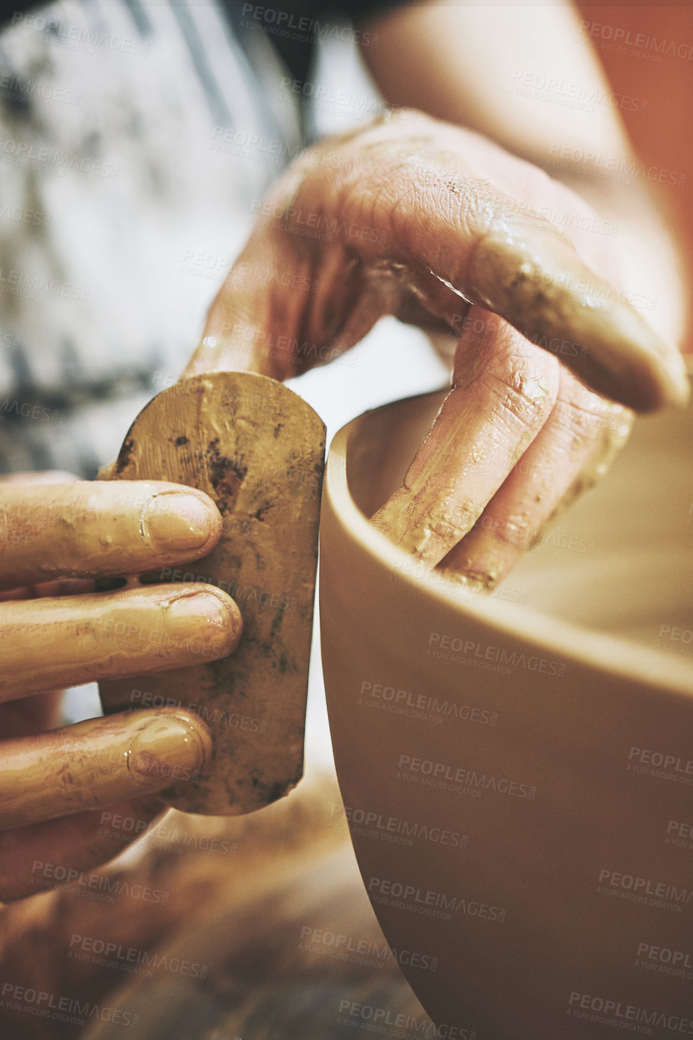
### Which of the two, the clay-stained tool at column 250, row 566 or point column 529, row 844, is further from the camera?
As for the clay-stained tool at column 250, row 566 and point column 529, row 844, the farther away is the clay-stained tool at column 250, row 566.

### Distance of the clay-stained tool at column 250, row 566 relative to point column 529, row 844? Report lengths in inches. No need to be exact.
The straight-line distance between point column 529, row 844 and the clay-stained tool at column 250, row 566 is 3 inches.

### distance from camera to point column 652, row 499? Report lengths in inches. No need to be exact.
In this image, the depth of point column 652, row 499 is roughly 9 inches.

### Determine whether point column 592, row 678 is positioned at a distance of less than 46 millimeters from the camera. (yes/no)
No.

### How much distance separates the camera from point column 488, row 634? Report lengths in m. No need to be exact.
In camera coordinates, point column 488, row 634 has a depth of 0.11 meters.

